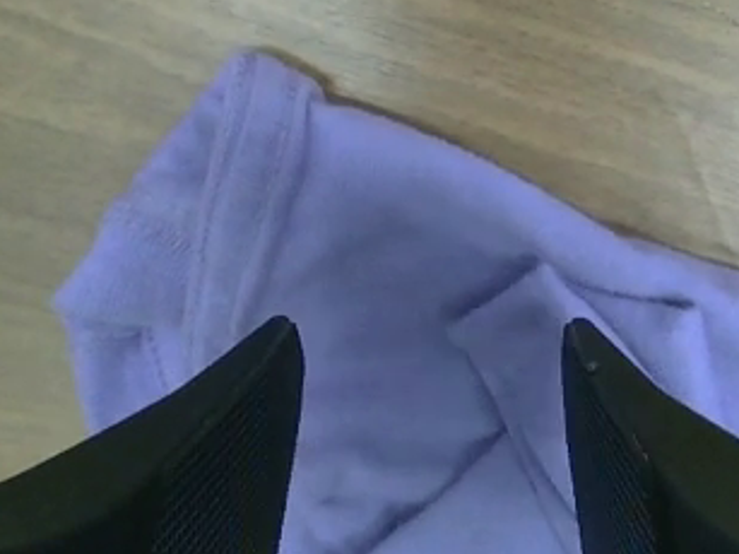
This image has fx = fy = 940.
I'd like the distance from the camera to the point at (92, 316).
A: 7 inches
B: 13 inches
C: 4 inches
A
What's the camera depth reading for the point at (535, 275)?
A: 3 inches
B: 6 inches
B
Where along the depth axis is the point at (355, 119), counting from the camera?
A: 3 inches
B: 6 inches
C: 13 inches
B
Determine whether the point at (408, 20) is located at a distance greater than 5 inches from the camera.
A: Yes
B: No
A
Please report the distance between the lens and the point at (215, 246).
A: 7 inches
B: 1 inch
C: 3 inches
D: 2 inches
A
